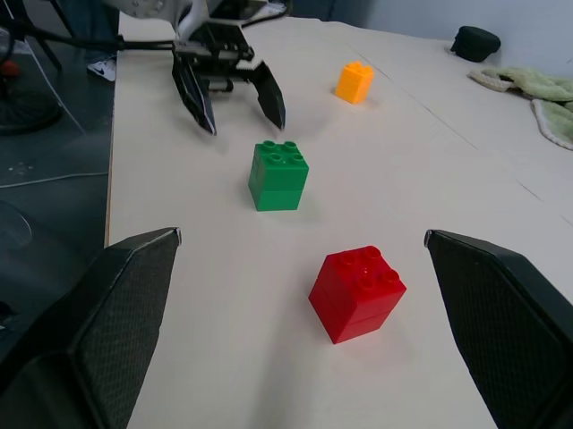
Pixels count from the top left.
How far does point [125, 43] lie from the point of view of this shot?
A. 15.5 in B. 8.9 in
A
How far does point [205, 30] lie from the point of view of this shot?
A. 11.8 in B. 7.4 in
A
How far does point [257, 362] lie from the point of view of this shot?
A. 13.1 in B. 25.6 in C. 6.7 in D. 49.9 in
C
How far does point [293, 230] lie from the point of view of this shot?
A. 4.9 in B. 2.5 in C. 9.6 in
C
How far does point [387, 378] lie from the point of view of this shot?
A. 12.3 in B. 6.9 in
B
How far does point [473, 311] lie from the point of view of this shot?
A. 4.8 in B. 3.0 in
B
